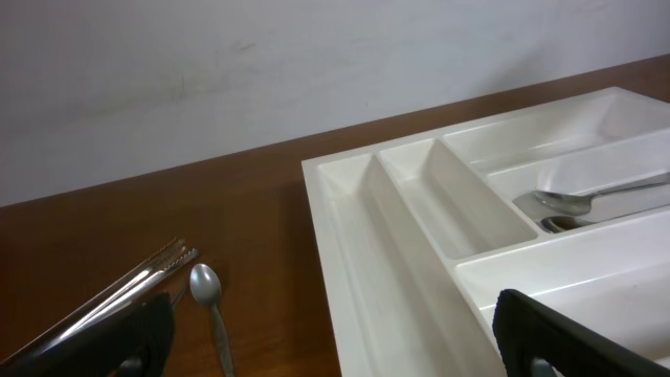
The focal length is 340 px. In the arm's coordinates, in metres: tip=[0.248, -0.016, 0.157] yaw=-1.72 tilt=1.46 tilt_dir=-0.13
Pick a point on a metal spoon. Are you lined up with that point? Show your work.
Metal spoon: at (571, 204)
Where the gripper would land, going straight down: below the image
Error right in the image ≈ 0.218 m
Error up in the image ≈ 0.225 m
Image right, in the arm's axes = (cos(yaw), sin(yaw)) = (cos(-1.72), sin(-1.72)) = (-0.149, -0.989)
Image up, in the arm's axes = (-sin(yaw), cos(yaw)) = (0.989, -0.149)
Move = error right × image right + error up × image up = 0.218 × (-0.149, -0.989) + 0.225 × (0.989, -0.149) = (0.190, -0.249) m
New position = tip + move = (0.248, -0.016) + (0.190, -0.249) = (0.438, -0.265) m
Distance to move = √(0.190² + (-0.249)²) = 0.313 m
Lined up (within 0.02 m)? 0.313 ≥ 0.02, so no
